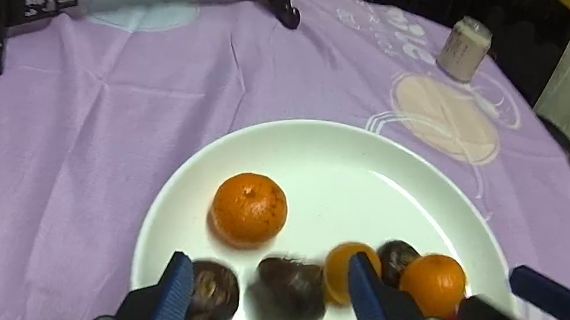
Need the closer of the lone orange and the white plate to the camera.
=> The lone orange
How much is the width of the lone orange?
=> 0.044 m
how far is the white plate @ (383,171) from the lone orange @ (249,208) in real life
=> 0.130 m
